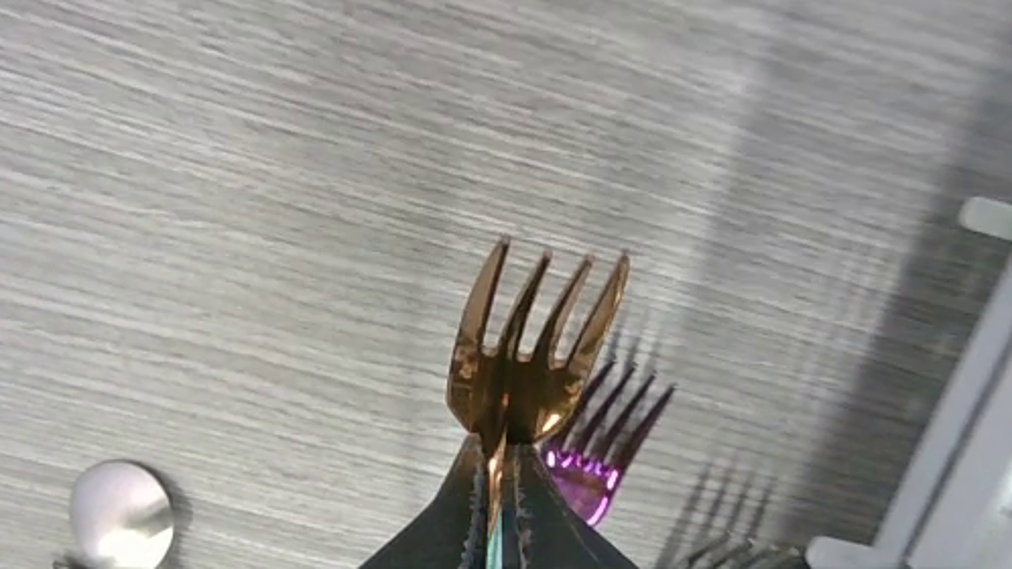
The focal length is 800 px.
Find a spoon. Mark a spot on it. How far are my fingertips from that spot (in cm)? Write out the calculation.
Where the fingertips would meet: at (502, 455), depth ≈ 14.9 cm
Spoon: at (122, 517), depth ≈ 21.7 cm
Ahead = object depth - fingertip depth = 21.7 - 14.9 = 6.8 cm
Right of the fingertips ≈ -10.5 cm
Down from the fingertips ≈ 2.5 cm
Distance = √(ahead² + right² + down²) = √(6.8² + (-10.5)² + 2.5²) = 12.8 cm
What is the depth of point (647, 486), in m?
0.22
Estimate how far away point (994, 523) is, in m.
0.18
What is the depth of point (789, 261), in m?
0.20
